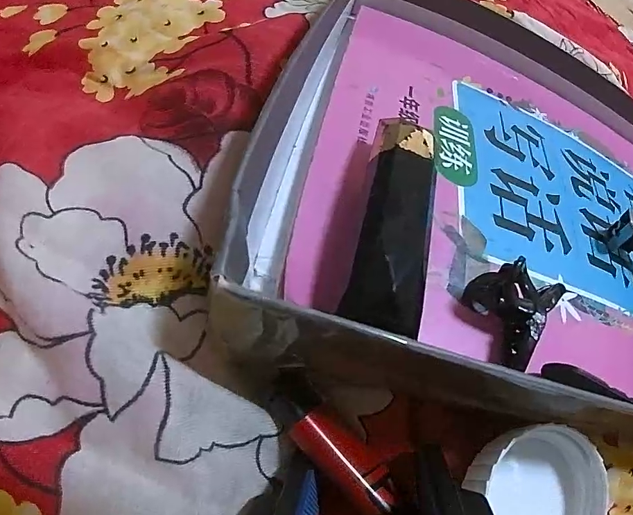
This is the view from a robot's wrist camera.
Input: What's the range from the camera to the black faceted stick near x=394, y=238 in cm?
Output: 10.7 cm.
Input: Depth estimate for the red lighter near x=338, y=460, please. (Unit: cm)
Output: 9.1 cm.
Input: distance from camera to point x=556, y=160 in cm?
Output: 18.8 cm.
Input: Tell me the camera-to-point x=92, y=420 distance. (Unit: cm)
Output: 7.9 cm.
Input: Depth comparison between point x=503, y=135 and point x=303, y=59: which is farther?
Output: Point x=503, y=135.
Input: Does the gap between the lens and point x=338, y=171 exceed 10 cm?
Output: Yes.
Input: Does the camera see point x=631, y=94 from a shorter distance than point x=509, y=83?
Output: No.
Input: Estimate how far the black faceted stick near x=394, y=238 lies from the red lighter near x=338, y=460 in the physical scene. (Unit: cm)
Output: 5.6 cm.
